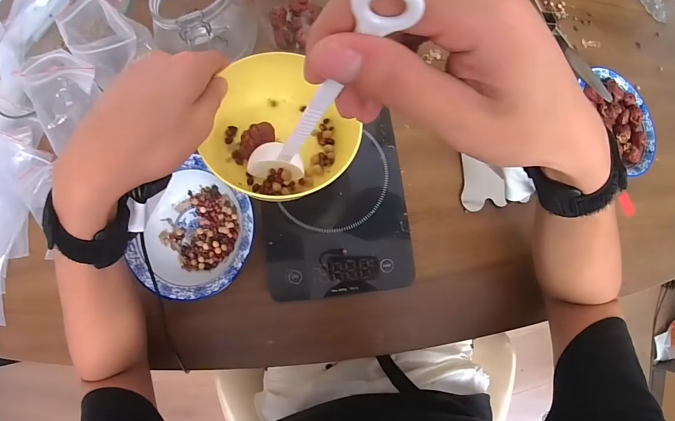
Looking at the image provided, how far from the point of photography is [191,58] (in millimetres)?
194

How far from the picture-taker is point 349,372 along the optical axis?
18.16 inches

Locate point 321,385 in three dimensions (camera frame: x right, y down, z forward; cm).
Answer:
(-2.1, 23.3, 44.5)

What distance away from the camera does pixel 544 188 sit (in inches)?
7.19

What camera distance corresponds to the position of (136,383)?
0.276 meters

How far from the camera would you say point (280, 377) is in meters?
0.480

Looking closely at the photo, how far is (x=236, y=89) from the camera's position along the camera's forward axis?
11.14 inches

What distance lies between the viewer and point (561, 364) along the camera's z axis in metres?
0.261

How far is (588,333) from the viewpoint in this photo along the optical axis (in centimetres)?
25.0

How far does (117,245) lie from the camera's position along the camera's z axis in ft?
0.678

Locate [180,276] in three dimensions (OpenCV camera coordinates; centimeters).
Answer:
(-16.1, 6.7, 34.6)

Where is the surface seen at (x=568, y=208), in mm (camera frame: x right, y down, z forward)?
(130, -2, 176)
